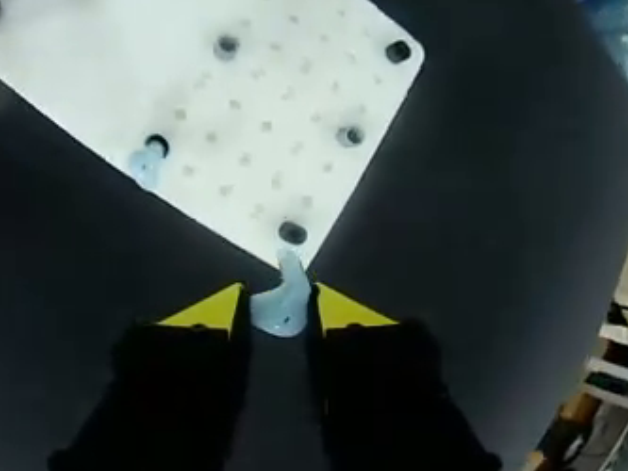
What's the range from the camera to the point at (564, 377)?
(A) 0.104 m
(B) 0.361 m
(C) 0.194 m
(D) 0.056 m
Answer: B
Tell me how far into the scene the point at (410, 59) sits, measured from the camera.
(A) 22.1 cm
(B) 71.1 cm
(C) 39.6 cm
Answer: A
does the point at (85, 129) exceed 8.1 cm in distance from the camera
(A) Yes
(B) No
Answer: A
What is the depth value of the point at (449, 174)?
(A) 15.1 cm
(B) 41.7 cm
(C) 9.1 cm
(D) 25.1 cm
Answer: D
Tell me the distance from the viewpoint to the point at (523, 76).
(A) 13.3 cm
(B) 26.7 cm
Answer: B
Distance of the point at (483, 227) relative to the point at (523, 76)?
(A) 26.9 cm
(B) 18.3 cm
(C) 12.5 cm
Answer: C
